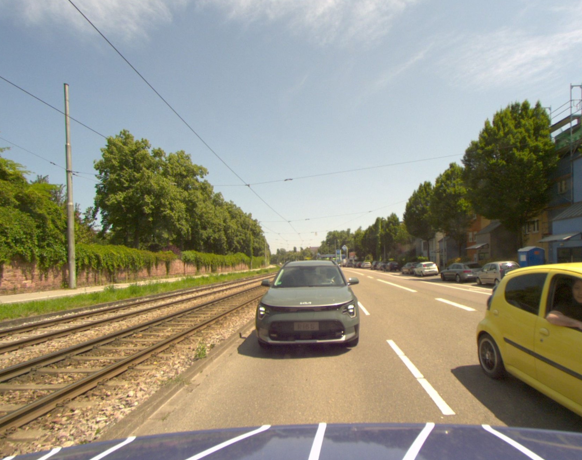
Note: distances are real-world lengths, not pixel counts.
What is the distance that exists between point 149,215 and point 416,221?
1321 inches

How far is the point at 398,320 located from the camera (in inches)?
321

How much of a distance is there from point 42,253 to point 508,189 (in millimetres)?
29462

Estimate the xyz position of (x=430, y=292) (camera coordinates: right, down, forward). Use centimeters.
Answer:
(700, 310, 1494)

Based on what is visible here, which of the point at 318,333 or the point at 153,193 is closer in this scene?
the point at 318,333

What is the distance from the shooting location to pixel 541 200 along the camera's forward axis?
22067mm

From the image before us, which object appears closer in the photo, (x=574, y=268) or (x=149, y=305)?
(x=149, y=305)

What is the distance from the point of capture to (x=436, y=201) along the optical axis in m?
35.1

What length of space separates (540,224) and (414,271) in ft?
42.9

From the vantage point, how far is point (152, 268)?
96.6ft

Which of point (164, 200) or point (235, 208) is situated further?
point (235, 208)

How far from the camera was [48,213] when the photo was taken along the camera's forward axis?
1886cm

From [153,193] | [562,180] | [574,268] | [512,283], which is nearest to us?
[512,283]

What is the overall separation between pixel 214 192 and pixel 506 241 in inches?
1917

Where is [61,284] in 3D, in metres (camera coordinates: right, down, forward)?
(-12.80, 3.19, 19.23)

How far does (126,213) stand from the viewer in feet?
116

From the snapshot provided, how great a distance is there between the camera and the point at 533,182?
2115cm

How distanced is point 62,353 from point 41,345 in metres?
0.82

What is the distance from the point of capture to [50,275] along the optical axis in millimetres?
18519

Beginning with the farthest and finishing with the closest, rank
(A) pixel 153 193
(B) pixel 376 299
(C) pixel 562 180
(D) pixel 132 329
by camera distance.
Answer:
(A) pixel 153 193 > (C) pixel 562 180 > (B) pixel 376 299 > (D) pixel 132 329

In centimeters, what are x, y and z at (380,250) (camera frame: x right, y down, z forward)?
(2128, 496, 7277)

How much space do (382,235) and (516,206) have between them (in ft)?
141

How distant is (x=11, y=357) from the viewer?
6592 mm
